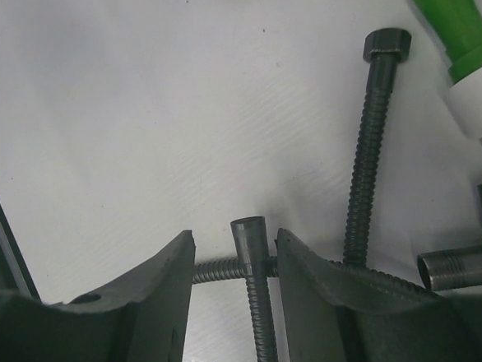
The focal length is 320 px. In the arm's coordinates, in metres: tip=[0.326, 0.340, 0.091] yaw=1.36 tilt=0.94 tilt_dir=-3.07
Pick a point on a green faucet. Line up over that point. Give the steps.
Green faucet: pixel (469, 35)
Where the gripper would land: (266, 229)
Offset right in the picture ~ 0.103 m
Offset up in the picture ~ 0.095 m
Picture right, in the arm's axes = (cos(yaw), sin(yaw)) = (cos(1.36), sin(1.36)) = (0.209, 0.978)
Picture up, in the arm's axes = (-sin(yaw), cos(yaw)) = (-0.978, 0.209)
Move = offset right * picture right + offset up * picture up = 0.103 * (0.209, 0.978) + 0.095 * (-0.978, 0.209) = (-0.071, 0.121) m
Goal = tip + move = (0.326, 0.340) + (-0.071, 0.121) = (0.255, 0.461) m
Length of the move = sqrt((-0.071)**2 + 0.121**2) = 0.140 m
Lined up to begin with (within 0.02 m)? 0.140 >= 0.02, so no
